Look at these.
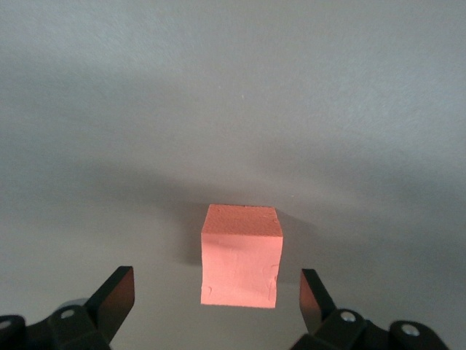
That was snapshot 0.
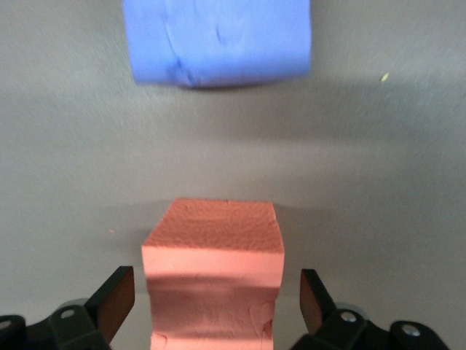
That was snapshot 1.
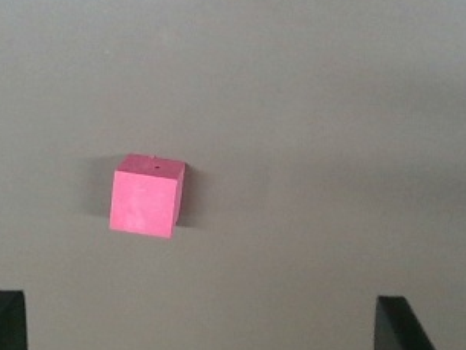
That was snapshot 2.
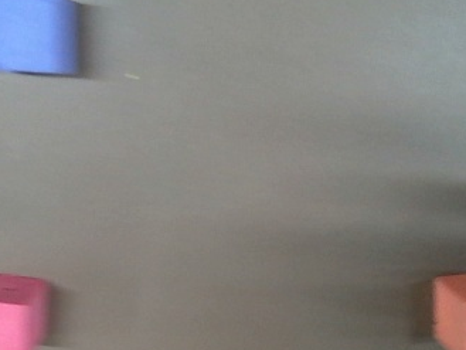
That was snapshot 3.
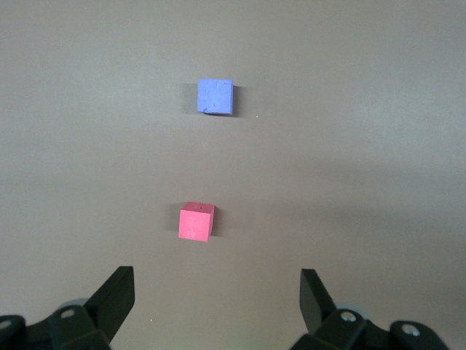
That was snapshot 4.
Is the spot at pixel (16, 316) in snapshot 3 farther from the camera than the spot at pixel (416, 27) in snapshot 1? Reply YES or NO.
YES
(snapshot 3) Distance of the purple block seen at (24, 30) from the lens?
40.4 centimetres
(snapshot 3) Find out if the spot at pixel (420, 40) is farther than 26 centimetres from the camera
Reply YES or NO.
YES
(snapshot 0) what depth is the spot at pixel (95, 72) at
23.0 centimetres
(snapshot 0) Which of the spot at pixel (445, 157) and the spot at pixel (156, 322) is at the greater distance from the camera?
The spot at pixel (156, 322)
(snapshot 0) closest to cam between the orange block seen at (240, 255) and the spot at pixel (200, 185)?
The orange block seen at (240, 255)
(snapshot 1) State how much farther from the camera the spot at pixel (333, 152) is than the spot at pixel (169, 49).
6.6 centimetres
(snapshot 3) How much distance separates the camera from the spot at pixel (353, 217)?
50.7 centimetres
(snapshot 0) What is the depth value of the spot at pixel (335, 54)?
21.9 centimetres
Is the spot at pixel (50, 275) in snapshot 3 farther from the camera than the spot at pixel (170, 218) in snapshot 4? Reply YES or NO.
NO
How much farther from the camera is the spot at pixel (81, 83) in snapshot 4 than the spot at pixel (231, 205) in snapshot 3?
7.6 centimetres
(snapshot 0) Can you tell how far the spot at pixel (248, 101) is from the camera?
23.1 centimetres
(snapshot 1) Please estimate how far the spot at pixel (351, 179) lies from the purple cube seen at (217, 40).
11.2 centimetres
